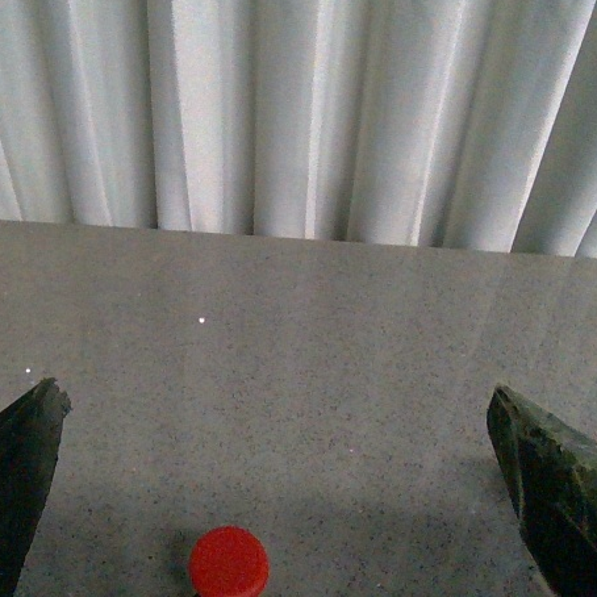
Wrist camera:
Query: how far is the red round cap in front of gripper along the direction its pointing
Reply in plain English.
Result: Looks like 71 mm.
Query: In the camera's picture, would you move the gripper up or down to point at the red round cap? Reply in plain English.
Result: I'd say down.
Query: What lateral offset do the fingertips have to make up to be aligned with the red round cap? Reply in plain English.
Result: About 7 mm left, I think.
